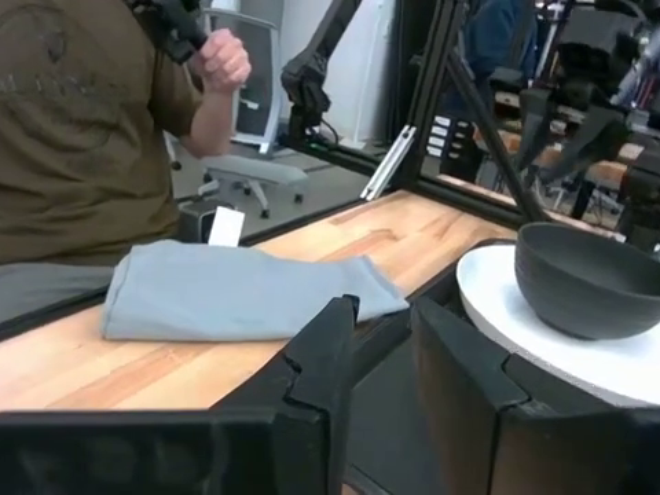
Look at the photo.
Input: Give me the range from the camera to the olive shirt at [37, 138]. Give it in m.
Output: 0.586 m.
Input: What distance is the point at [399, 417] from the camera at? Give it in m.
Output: 0.300 m.
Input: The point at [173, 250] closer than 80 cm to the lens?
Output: Yes.
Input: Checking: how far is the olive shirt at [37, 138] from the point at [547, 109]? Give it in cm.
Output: 60.1 cm.
